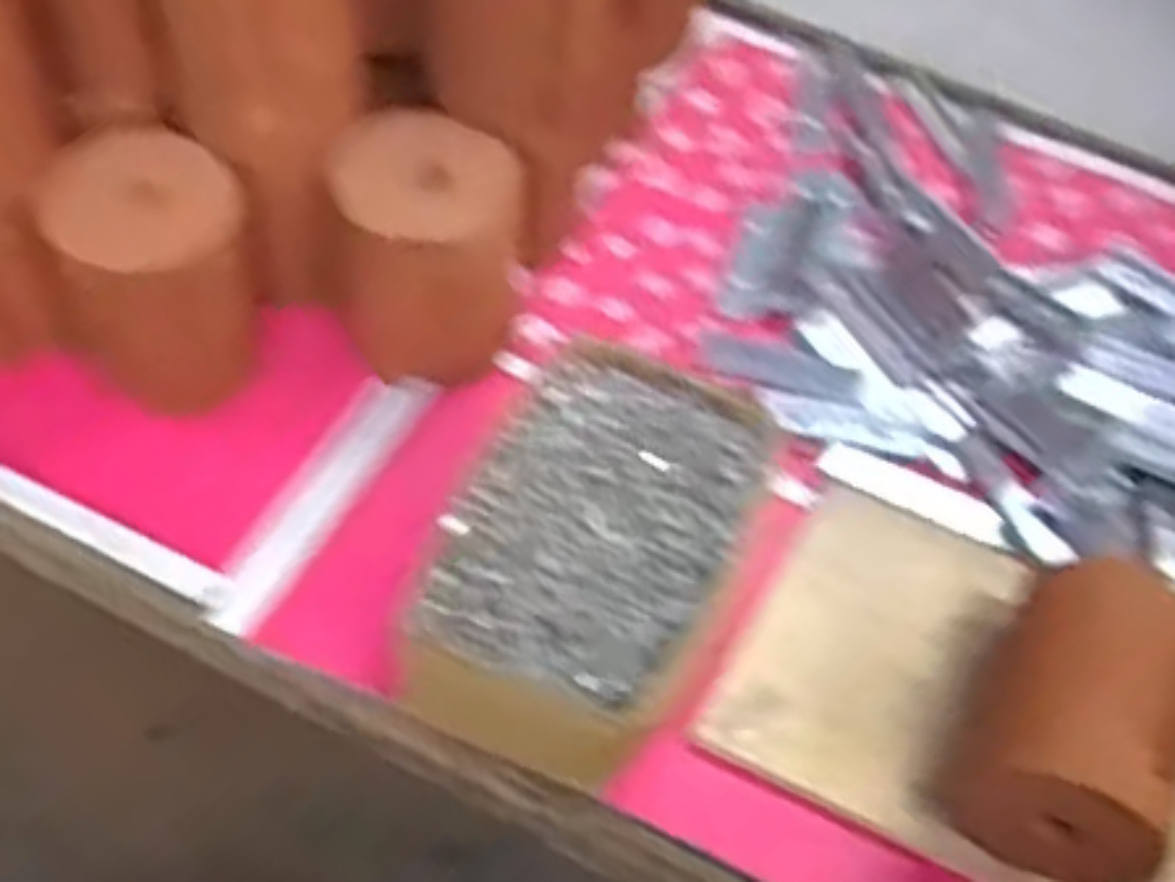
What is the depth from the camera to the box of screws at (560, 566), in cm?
61.4
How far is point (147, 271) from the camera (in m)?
0.607
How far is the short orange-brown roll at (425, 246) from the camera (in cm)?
66.2
